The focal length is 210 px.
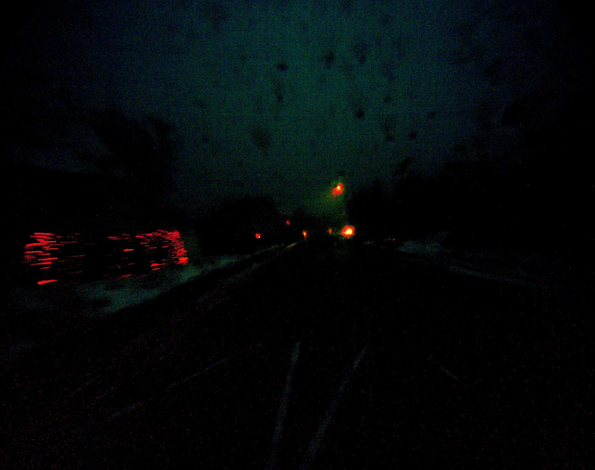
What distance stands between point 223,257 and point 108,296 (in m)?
12.1

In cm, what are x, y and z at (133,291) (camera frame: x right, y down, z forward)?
(-487, 159, 616)

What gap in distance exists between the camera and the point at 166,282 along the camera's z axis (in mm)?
7309

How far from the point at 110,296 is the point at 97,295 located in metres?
0.39

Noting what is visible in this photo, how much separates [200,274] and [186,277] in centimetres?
64

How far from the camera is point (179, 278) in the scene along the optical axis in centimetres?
785

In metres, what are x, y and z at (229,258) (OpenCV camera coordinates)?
(-5.39, 1.69, 16.38)

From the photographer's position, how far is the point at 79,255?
6397mm

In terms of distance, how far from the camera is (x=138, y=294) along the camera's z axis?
5948mm

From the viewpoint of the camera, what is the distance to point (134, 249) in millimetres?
8177

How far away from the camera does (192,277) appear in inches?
323

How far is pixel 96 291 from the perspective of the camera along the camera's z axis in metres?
5.75

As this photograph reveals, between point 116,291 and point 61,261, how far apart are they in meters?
1.91

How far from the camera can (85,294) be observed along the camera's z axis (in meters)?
5.54

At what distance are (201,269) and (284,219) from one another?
53.6m

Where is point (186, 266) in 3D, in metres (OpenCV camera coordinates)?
(-5.46, 1.43, 10.19)

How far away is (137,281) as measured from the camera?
719 cm

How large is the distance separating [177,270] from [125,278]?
1.81 metres
